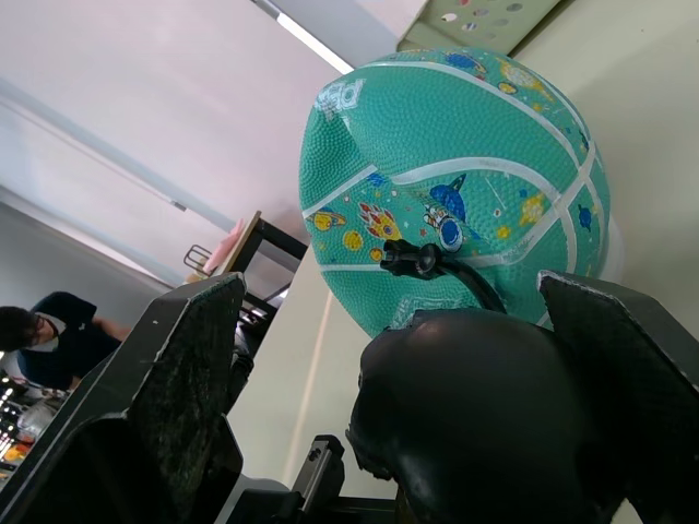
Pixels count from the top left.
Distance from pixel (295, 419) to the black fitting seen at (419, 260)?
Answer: 32.1 cm
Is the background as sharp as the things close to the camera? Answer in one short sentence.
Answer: No, the background looks softer and less detailed than the nearby things.
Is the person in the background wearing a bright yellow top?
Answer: No, the top is dark.
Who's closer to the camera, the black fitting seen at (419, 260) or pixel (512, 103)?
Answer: pixel (512, 103)
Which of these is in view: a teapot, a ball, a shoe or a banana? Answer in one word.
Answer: Ball
